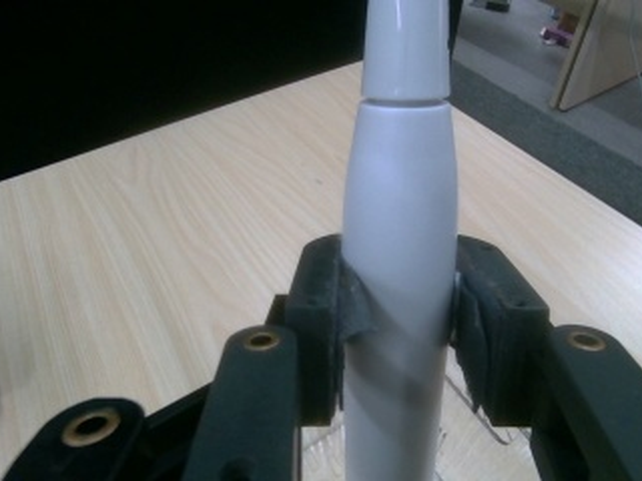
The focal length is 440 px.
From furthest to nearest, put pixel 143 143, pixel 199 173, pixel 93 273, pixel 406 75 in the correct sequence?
pixel 143 143
pixel 199 173
pixel 93 273
pixel 406 75

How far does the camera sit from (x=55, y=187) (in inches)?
18.25

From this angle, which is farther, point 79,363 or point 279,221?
point 279,221

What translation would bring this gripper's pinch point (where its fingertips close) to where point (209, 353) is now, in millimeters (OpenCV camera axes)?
(-97, 75, 210)

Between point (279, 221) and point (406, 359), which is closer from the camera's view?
point (406, 359)

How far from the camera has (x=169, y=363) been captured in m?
0.318

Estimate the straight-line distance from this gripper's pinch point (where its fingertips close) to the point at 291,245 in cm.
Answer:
27.8

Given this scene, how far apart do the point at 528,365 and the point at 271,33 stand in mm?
615

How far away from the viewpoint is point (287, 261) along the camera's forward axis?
1.230 feet

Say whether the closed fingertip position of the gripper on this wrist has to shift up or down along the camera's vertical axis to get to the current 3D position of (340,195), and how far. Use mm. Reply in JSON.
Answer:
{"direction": "up", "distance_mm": 50}

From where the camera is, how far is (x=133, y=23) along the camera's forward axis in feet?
1.699

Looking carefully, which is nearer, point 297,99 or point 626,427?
point 626,427

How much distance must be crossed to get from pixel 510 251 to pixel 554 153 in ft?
4.619

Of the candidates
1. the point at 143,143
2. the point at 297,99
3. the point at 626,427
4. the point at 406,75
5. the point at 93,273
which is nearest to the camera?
the point at 626,427

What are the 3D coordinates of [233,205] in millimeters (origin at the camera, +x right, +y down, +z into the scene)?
(-82, -34, 426)

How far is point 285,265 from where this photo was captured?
0.372 metres

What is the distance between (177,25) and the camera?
0.540m

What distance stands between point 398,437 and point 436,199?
5.9 cm

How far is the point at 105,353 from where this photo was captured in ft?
1.078

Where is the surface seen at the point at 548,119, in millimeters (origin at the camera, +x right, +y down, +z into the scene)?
(841, -448, 1539)

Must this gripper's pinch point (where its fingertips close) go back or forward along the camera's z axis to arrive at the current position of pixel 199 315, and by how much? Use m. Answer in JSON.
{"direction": "forward", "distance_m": 0.233}

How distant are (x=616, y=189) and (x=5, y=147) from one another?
63.17 inches

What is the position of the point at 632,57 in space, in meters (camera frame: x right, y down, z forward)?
(1.196, -0.705, 1.567)

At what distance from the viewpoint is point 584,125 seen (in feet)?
4.913

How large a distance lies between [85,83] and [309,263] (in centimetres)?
55.7

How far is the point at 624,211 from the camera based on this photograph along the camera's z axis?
1.368 m

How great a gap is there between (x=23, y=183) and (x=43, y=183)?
0.070ft
